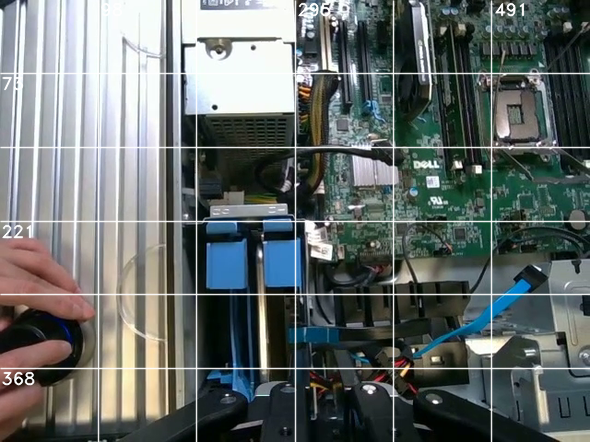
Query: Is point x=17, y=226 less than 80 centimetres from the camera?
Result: yes
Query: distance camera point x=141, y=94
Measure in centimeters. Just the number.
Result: 38.2
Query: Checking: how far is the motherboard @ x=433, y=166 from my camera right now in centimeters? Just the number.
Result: 36.5
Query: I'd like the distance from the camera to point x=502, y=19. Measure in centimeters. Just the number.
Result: 39.1
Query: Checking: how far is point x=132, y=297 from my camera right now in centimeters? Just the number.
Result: 35.4
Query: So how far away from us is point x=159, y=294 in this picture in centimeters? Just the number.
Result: 35.6
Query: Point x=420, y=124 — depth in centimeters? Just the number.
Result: 37.0
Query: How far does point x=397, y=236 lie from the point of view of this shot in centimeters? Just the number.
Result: 35.4
